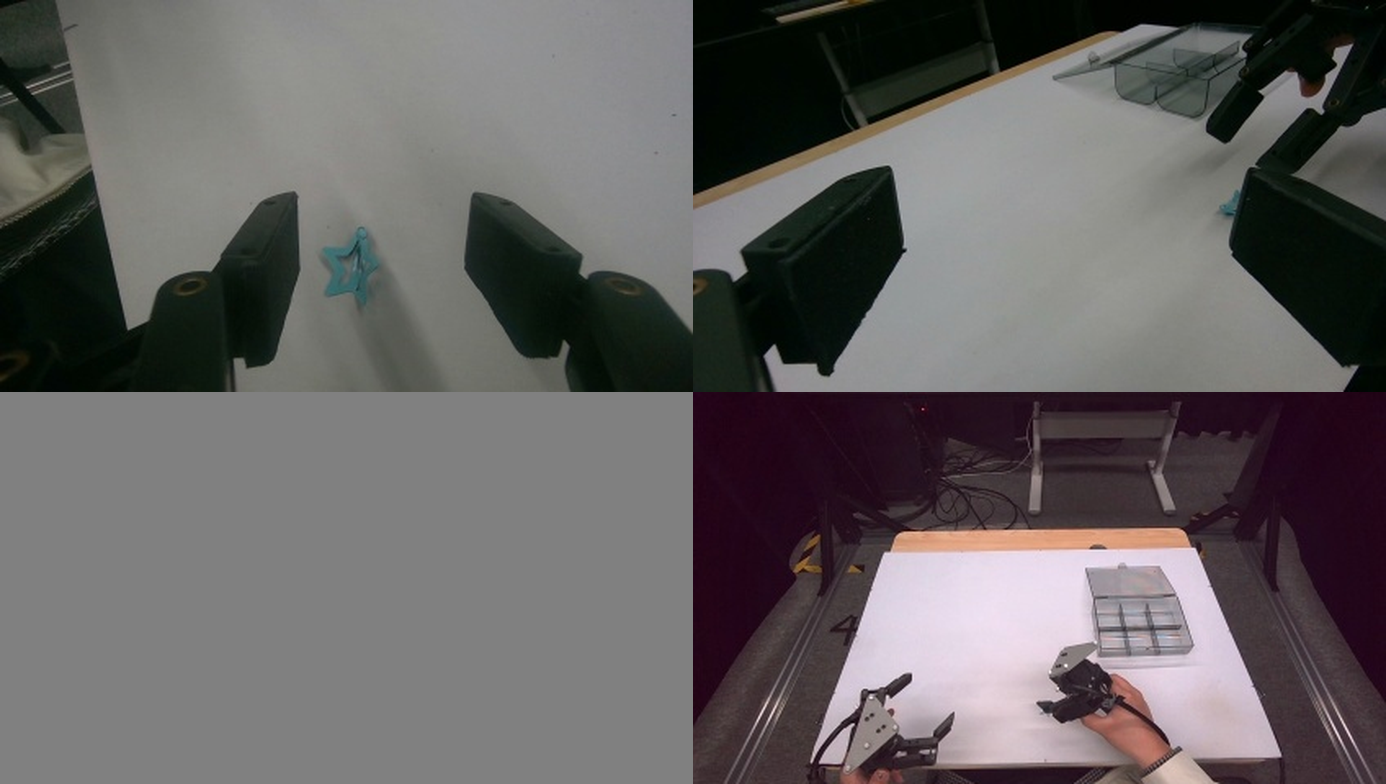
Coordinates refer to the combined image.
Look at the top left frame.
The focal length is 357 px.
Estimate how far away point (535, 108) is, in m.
0.173
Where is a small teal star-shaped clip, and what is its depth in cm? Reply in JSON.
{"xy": [352, 273], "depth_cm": 14.7}
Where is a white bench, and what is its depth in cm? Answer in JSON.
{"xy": [409, 98], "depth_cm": 17.8}
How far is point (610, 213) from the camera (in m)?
0.152
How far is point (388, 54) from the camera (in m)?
0.190
